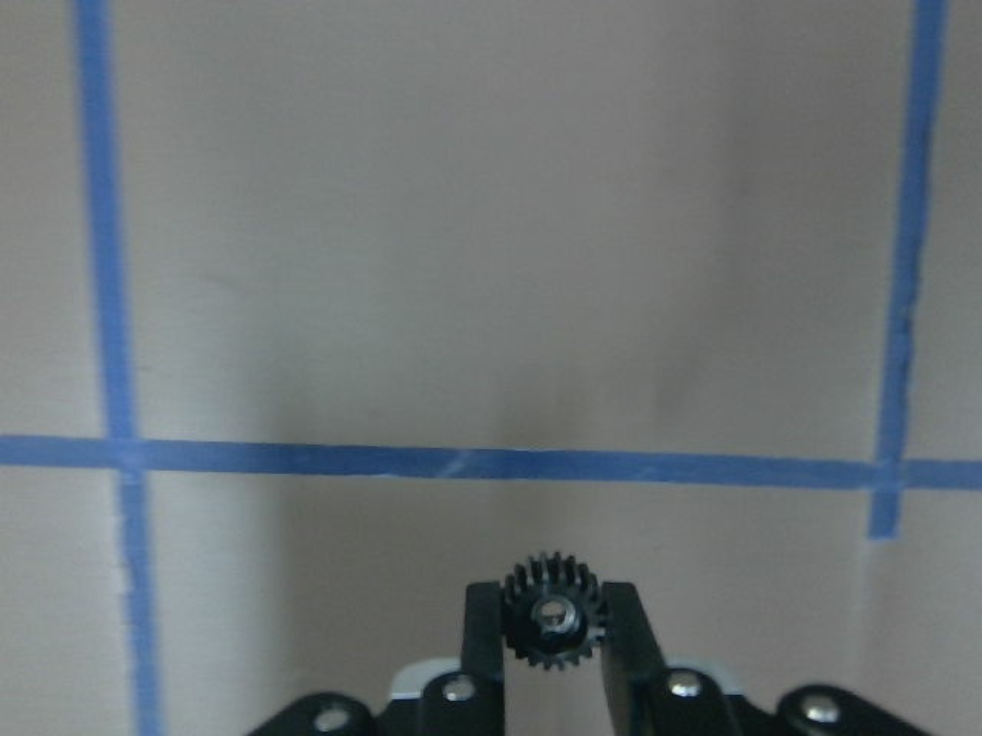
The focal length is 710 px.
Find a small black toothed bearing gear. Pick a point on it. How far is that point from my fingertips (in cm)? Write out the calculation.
Where the fingertips would meet: at (550, 625), depth ≈ 16.0 cm
Small black toothed bearing gear: at (554, 606), depth ≈ 14.4 cm
Ahead = object depth - fingertip depth = 14.4 - 16.0 = -1.6 cm
Right of the fingertips ≈ 0.0 cm
Down from the fingertips ≈ -1.0 cm
Total distance = √(ahead² + right² + down²) = √((-1.6)² + 0.0² + (-1.0)²) = 1.9 cm
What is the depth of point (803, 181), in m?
0.216
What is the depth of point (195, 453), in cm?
22.4
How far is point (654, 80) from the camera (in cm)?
21.1
